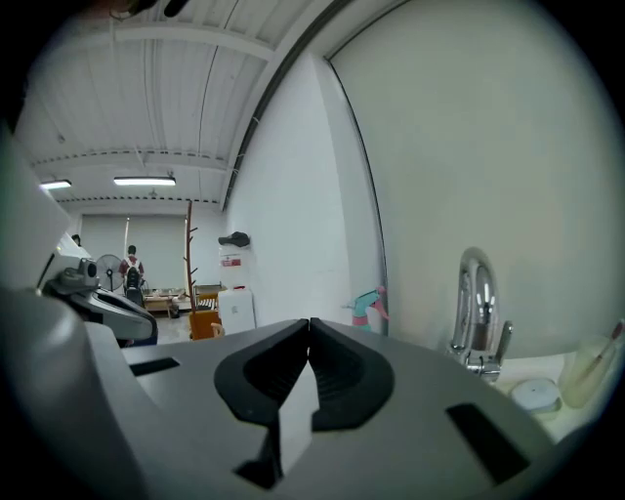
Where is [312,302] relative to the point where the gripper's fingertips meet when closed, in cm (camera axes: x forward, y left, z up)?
(42.9, -0.3, -15.9)

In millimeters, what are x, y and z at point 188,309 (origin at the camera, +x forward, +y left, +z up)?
(2871, 3097, -1576)

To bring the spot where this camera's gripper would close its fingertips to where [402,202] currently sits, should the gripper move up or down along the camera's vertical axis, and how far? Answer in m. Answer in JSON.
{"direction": "up", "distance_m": 0.194}

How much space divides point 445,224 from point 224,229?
14.459 feet

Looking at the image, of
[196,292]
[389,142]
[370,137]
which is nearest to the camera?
[389,142]

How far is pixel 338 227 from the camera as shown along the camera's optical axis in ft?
1.415

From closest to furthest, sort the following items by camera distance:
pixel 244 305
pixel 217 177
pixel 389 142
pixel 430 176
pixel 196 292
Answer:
pixel 430 176 → pixel 389 142 → pixel 244 305 → pixel 217 177 → pixel 196 292

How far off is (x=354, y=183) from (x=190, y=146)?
8.907 ft

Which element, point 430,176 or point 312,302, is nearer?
point 430,176

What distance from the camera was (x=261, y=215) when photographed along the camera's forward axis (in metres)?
1.046

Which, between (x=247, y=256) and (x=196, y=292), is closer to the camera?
(x=247, y=256)

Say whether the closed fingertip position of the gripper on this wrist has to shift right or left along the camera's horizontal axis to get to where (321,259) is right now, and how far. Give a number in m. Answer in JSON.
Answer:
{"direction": "right", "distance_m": 0.037}

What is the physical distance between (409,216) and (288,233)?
50.4 cm

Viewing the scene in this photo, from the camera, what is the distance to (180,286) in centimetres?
292.6

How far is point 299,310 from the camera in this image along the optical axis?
1.994 ft

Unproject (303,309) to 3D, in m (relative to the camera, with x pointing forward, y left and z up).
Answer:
(0.585, 0.041, -0.263)

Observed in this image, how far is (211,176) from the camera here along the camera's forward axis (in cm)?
251.5

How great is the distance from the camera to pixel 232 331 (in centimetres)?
106.3

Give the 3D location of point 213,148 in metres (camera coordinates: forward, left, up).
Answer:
(1.844, 1.599, 1.563)

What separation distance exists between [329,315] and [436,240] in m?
0.398

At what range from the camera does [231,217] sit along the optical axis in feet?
8.189

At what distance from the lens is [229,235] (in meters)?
1.213

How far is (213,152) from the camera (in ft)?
6.339

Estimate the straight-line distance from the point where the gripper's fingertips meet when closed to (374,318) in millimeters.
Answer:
435

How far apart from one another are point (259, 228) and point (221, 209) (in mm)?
3446

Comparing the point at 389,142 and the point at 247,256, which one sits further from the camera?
the point at 247,256

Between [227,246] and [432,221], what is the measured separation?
138.1 cm
